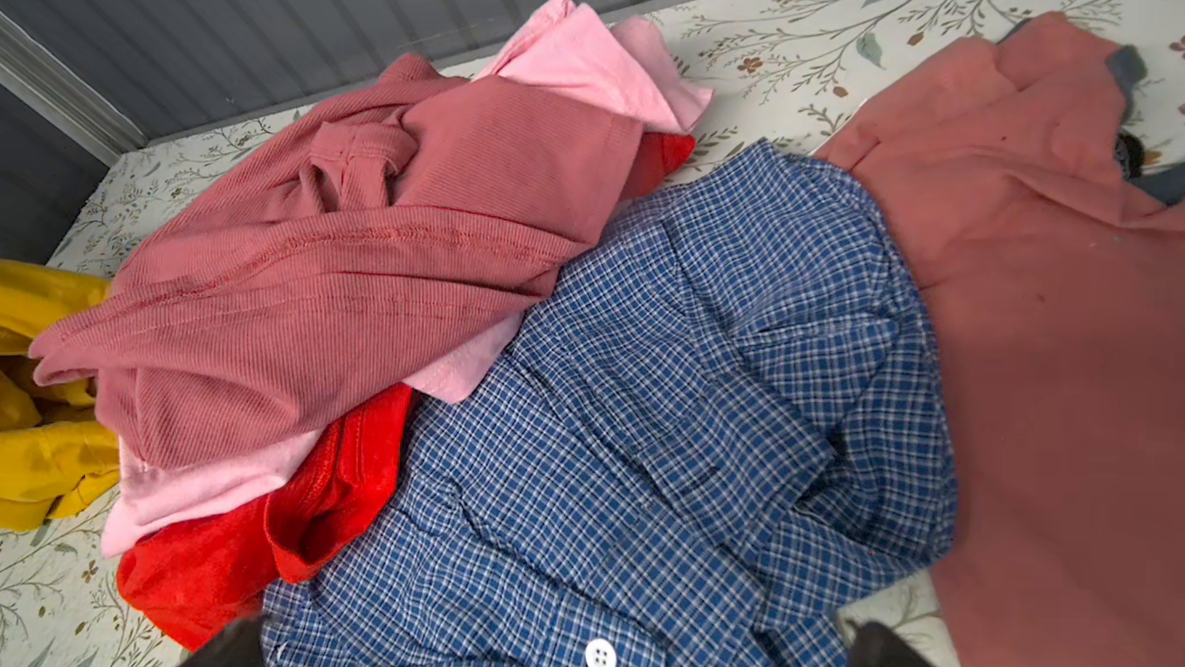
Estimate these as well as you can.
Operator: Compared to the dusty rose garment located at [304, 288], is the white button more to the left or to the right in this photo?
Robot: right
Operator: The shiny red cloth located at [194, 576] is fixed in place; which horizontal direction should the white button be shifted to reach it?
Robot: left
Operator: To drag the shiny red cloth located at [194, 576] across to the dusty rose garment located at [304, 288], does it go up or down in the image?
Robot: up
